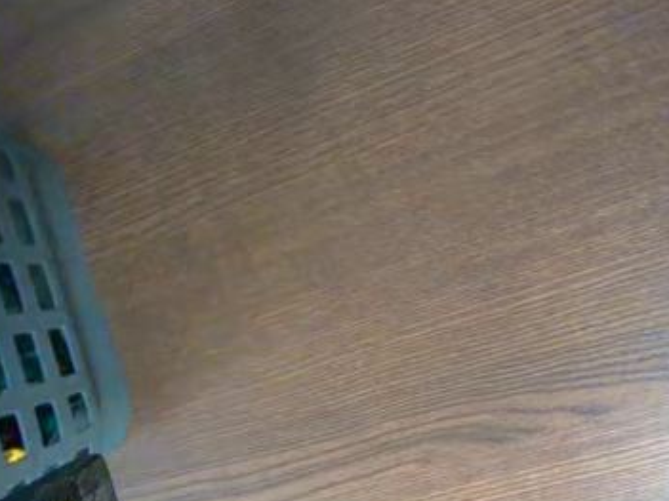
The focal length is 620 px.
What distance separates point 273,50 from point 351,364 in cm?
18.1

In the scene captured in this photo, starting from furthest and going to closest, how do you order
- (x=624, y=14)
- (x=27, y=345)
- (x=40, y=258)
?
(x=40, y=258)
(x=27, y=345)
(x=624, y=14)

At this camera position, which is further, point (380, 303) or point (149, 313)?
point (149, 313)

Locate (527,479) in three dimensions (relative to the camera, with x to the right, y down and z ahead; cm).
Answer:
(10.1, 12.0, 31.0)

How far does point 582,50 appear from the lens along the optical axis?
0.299 meters

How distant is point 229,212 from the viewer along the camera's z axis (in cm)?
36.7

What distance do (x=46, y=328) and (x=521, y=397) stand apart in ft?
0.833

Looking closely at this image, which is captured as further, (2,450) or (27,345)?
(27,345)

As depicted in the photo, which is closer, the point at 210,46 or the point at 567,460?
the point at 567,460

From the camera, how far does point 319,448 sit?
0.350 meters

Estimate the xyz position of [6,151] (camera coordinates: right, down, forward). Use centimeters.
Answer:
(-18.3, -5.6, 38.0)

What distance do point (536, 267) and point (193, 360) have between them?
8.06 inches

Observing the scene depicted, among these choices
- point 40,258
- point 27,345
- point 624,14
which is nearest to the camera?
point 624,14

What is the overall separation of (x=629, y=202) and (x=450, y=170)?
3.65 inches

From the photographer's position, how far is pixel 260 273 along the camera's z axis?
36.1 centimetres

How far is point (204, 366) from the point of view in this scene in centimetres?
37.4

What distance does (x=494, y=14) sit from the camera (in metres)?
0.314

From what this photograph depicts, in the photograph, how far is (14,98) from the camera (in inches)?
16.36

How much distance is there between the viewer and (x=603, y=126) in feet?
0.970

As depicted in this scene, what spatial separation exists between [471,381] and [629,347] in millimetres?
83

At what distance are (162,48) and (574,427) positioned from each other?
1.031 feet

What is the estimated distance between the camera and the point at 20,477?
307 mm

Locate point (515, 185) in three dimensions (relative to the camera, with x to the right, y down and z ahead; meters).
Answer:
(0.094, -0.034, 0.311)
